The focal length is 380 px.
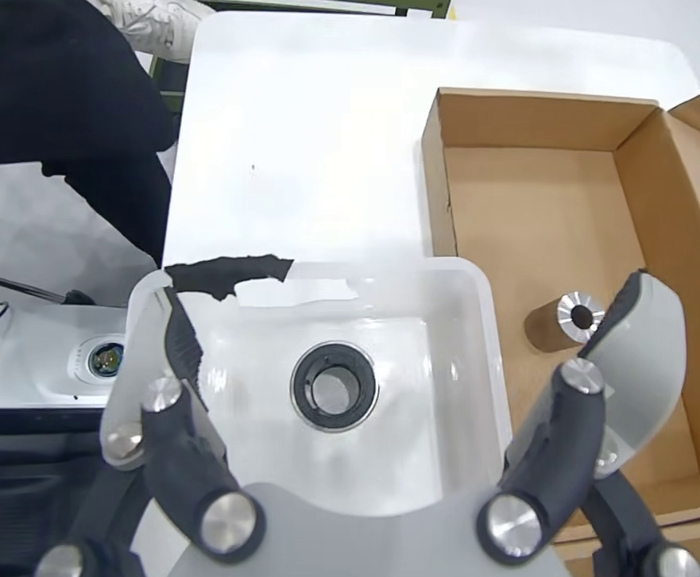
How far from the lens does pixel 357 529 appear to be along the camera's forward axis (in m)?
0.060

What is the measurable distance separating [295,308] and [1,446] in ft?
2.069

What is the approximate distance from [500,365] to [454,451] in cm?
9.5

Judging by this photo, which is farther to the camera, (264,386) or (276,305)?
(264,386)

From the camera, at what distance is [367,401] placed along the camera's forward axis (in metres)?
0.221

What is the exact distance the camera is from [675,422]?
0.920 feet

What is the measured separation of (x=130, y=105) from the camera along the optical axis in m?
0.432

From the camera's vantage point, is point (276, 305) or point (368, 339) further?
point (368, 339)

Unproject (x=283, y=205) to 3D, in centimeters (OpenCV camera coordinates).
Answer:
(-6.0, -7.3, 33.5)

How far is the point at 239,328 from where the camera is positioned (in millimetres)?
303

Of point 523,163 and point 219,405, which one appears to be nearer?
point 219,405

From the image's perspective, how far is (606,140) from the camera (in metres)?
0.335

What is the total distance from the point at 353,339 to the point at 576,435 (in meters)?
0.236

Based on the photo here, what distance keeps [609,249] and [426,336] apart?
193 millimetres

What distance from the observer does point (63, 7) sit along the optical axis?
1.357 feet

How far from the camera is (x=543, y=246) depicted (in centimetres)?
32.2

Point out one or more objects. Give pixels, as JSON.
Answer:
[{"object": "black ring", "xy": [332, 386]}]

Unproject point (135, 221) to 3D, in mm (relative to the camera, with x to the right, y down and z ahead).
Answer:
(-323, -102, 589)
